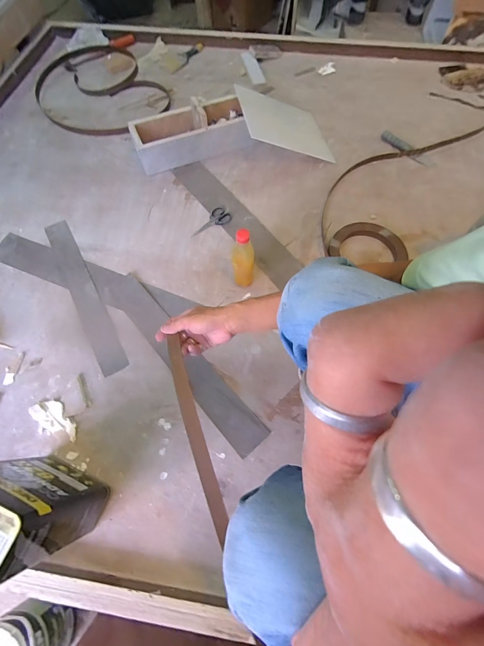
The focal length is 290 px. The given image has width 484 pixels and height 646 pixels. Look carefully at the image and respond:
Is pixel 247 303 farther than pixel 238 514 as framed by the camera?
Yes

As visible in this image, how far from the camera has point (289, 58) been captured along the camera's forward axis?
1.225m

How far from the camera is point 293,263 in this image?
30.76 inches

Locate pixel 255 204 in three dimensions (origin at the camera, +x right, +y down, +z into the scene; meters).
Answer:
(0.042, -0.359, 0.885)

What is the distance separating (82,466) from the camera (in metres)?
0.598

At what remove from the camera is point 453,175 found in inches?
37.31

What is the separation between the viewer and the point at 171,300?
0.761 metres

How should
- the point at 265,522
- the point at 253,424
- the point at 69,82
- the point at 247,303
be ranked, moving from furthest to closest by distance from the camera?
the point at 69,82 > the point at 253,424 > the point at 247,303 > the point at 265,522

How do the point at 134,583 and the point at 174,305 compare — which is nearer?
the point at 134,583

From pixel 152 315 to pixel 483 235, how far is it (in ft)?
2.149

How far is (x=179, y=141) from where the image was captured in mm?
895

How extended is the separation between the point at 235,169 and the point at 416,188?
58.1 centimetres

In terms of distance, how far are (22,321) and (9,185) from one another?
0.517m

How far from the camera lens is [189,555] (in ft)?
1.764

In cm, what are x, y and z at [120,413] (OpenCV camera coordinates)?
(-26.9, 20.0, 64.5)

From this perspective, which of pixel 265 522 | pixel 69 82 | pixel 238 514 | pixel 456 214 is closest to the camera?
pixel 265 522

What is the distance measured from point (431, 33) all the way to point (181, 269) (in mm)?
1901

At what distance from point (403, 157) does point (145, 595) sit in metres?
1.309

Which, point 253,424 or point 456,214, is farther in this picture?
point 456,214

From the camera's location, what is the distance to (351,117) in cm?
106.7

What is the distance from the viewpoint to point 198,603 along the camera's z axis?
0.478 m

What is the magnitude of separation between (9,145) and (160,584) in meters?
1.382

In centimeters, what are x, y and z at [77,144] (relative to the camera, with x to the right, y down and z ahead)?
(-57.8, -62.7, 102.0)
